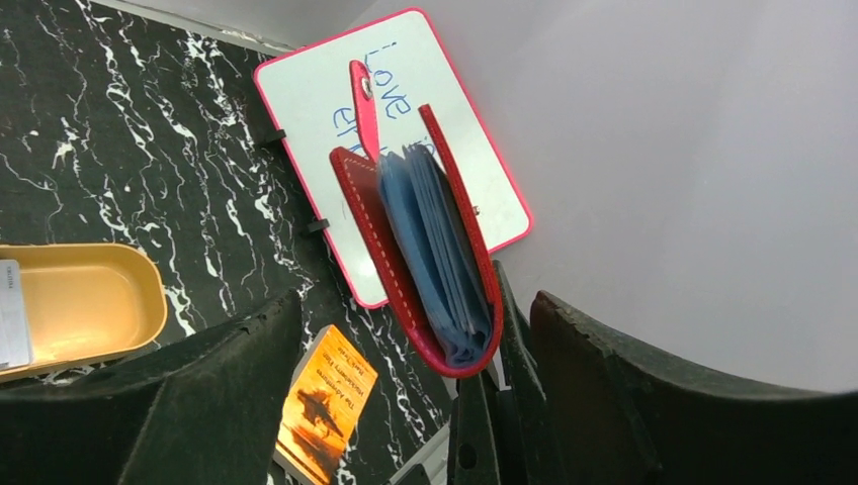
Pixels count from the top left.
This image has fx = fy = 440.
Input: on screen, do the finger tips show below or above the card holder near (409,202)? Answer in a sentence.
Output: In the photo, the finger tips are below the card holder near (409,202).
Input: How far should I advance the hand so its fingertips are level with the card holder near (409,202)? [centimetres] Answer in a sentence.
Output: Along where the gripper points, the separation between its tips and the card holder near (409,202) is 0.5 cm.
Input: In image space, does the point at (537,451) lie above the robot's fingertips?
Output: No.
